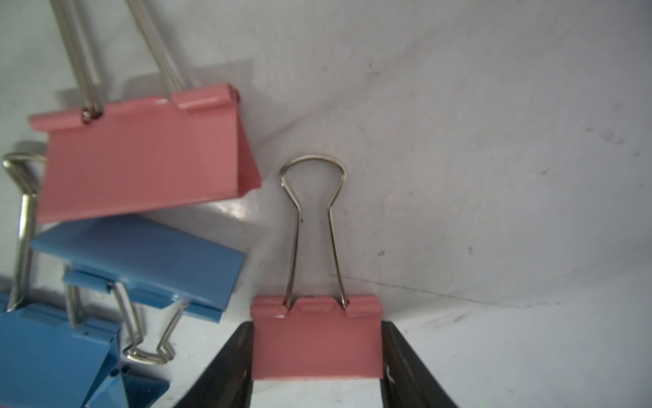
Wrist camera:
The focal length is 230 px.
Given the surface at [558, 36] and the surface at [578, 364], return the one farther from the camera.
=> surface at [578, 364]
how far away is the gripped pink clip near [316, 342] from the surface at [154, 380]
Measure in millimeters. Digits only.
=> 95
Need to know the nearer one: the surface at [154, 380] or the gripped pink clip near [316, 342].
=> gripped pink clip near [316, 342]
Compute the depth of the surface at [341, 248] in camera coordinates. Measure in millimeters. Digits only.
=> 81
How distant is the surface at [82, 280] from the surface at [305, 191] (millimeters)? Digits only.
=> 76
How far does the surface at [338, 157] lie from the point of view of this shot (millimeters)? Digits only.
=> 67
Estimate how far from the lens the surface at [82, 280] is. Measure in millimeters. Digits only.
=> 73
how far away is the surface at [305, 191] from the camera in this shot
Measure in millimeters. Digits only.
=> 71
